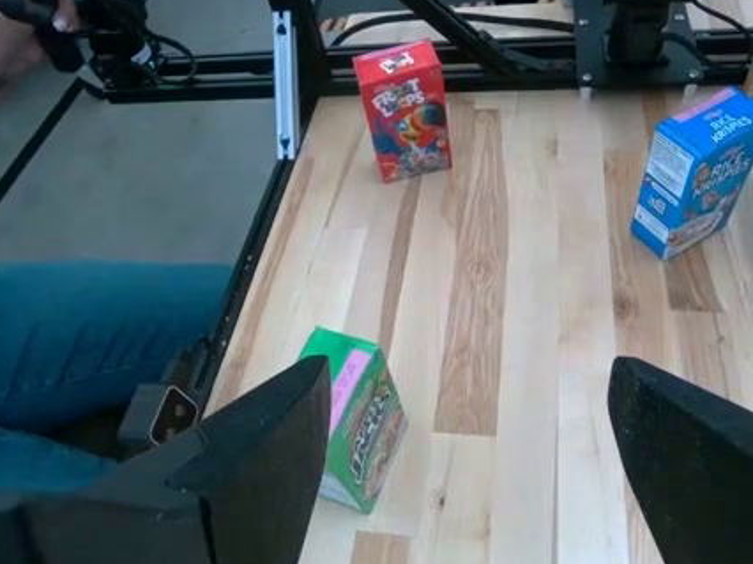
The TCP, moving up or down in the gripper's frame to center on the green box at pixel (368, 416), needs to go 14.0 centimeters down.
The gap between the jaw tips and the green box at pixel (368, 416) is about 25.0 centimeters.
